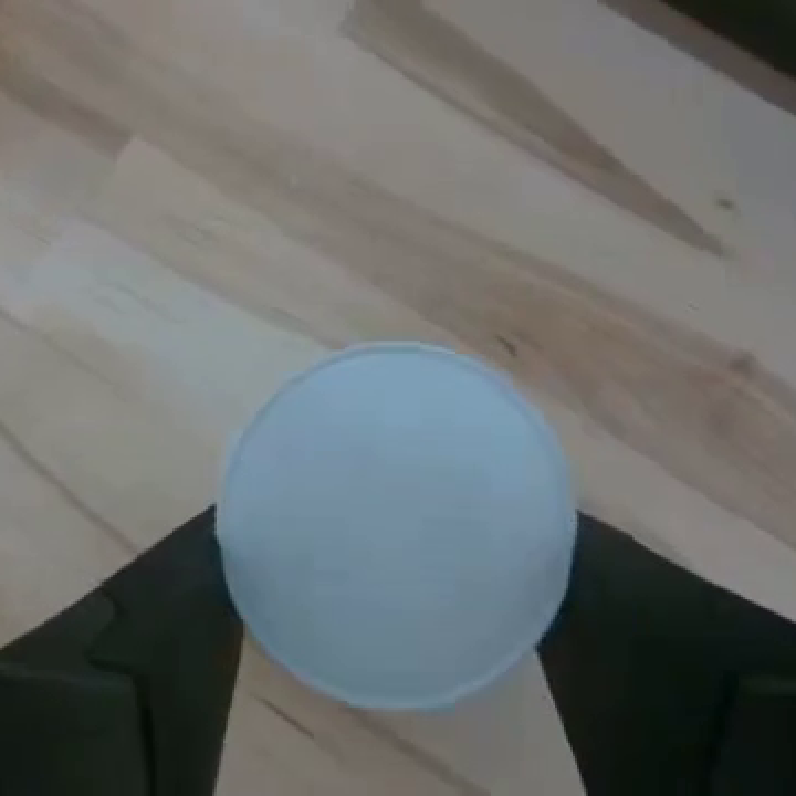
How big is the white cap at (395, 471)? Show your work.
Physical size: about 4.4 cm
Edge pixels: (395, 343), (395, 708)
Size in pixels = 708 - 343 = 365 px
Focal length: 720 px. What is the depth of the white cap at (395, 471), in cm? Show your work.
Depth = focal length * physical size / size in pixels = 720 * 4.4 / 365 = 8.7 cm
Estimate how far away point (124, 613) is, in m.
0.067
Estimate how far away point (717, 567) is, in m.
0.155
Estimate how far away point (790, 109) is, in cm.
17.0
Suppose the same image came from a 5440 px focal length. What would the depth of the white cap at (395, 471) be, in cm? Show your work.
Depth = focal length * physical size / size in pixels = 5440 * 4.4 / 365 = 65.6 cm
